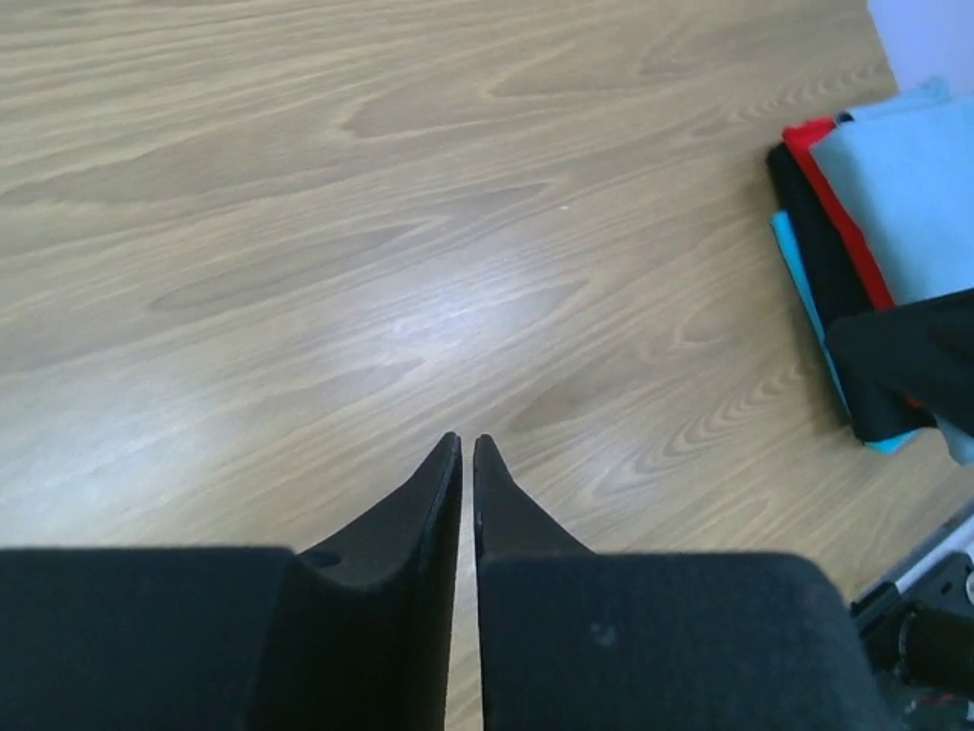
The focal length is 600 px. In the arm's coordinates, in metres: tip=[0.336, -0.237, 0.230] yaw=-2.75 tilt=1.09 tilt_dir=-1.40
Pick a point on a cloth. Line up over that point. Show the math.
Cloth: pixel (783, 229)
Going straight down, the gripper lands at: (340, 463)
Error right in the picture ≈ 0.346 m
Error up in the picture ≈ 0.191 m
Picture right, in the arm's axes = (cos(yaw), sin(yaw)) = (cos(-2.75), sin(-2.75)) = (-0.924, -0.382)
Picture up, in the arm's axes = (-sin(yaw), cos(yaw)) = (0.382, -0.924)
Move = error right × picture right + error up × picture up = 0.346 × (-0.924, -0.382) + 0.191 × (0.382, -0.924) = (-0.247, -0.309) m
New position = tip + move = (0.336, -0.237) + (-0.247, -0.309) = (0.089, -0.546) m
Length of the move = √((-0.247)² + (-0.309)²) = 0.396 m
Lined up already (within 0.02 m)? 0.396 ≥ 0.02, so no
